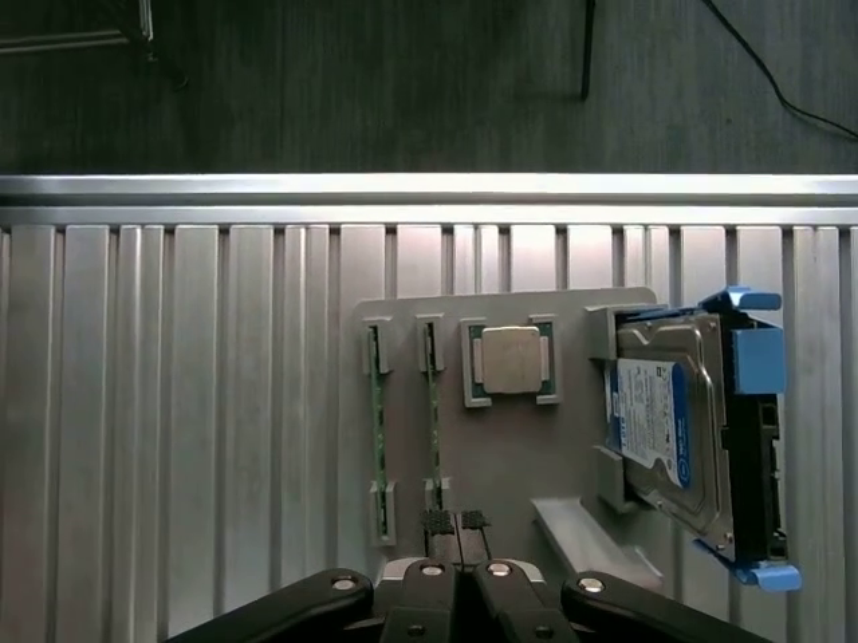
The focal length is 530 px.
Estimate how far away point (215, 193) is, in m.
0.374
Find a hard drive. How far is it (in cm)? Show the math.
Location: (692, 382)
Edges: (695, 309), (696, 535)
Apparent size = √((696 − 695)² + (535 − 309)²) = 226 px
Actual size ≈ 10.2 cm
Distance = focal length × actual size / apparent size = 530 × 10.2 / 226 = 23.9 cm
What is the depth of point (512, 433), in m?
0.359
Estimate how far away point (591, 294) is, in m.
0.364
